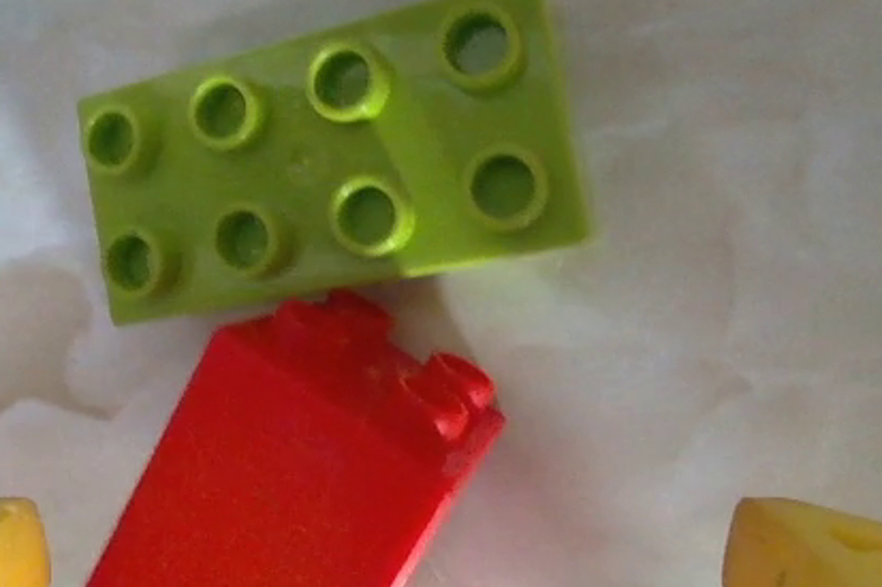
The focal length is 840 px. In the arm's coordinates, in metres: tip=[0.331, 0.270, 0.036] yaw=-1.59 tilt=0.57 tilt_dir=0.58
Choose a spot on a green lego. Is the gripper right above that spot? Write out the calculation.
Green lego: at (389, 146)
Spot straight below the gripper: (388, 541)
Gap right in the picture: about -0.001 m
Gap up in the picture: about 0.044 m
Picture right, in the arm's axes = (cos(yaw), sin(yaw)) = (cos(-1.59), sin(-1.59)) = (-0.019, -1.000)
Picture up, in the arm's axes = (-sin(yaw), cos(yaw)) = (1.000, -0.019)
Move = gap right * picture right + gap up * picture up = -0.001 * (-0.019, -1.000) + 0.044 * (1.000, -0.019) = (0.044, 0.000) m
Goal = tip + move = (0.331, 0.270) + (0.044, 0.000) = (0.375, 0.270) m
Length of the move = sqrt(0.044^2 + 0.000^2) = 0.044 m
Lined up (within 0.02 m)? 0.044 >= 0.02, so no
